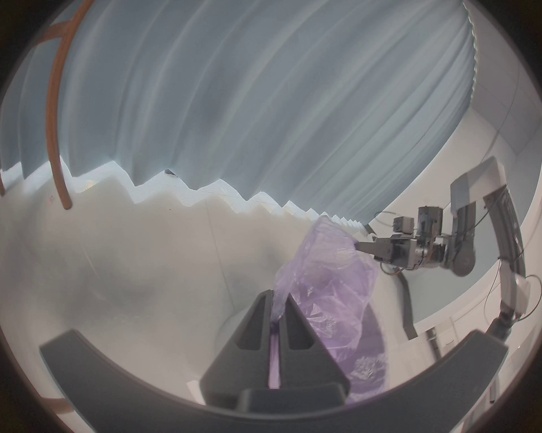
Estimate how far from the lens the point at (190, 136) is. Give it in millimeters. 341
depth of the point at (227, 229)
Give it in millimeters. 461
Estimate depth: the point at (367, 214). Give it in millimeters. 1560
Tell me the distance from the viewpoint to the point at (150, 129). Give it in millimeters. 237
